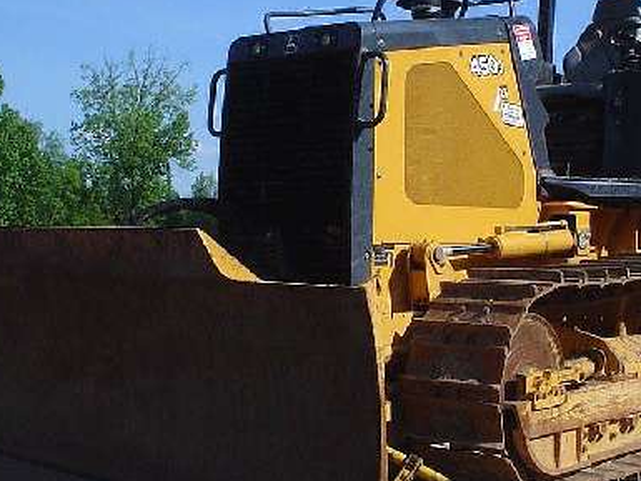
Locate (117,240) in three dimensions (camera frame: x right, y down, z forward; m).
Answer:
(-0.80, 0.00, 4.61)

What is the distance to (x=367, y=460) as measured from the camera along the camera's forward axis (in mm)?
3759

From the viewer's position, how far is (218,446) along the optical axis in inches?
171

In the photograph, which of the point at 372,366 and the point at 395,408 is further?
the point at 395,408

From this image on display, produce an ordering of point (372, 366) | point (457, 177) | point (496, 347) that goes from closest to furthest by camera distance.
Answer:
point (372, 366) → point (496, 347) → point (457, 177)

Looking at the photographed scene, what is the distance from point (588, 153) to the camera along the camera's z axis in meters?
6.63

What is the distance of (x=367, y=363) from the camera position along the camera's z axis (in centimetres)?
374

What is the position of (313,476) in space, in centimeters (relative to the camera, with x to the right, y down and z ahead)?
(-2, 80, 394)

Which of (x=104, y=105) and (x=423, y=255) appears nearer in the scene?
(x=423, y=255)

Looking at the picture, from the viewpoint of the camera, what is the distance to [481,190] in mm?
5428

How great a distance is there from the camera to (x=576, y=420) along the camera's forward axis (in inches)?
192

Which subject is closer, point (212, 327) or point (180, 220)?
point (212, 327)

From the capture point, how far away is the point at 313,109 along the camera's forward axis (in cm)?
510

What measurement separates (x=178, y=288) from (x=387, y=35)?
149cm

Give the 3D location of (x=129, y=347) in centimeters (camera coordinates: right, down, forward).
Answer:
(-78, 43, 480)

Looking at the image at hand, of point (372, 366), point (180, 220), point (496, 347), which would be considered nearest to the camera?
point (372, 366)

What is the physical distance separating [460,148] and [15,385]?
2344 mm

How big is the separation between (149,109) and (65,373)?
30.5m

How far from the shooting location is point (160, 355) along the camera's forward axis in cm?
465

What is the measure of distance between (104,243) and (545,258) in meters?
2.20

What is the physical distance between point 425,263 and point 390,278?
0.17 m

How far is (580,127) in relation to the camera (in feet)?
21.9

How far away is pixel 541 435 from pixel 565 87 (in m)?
2.70
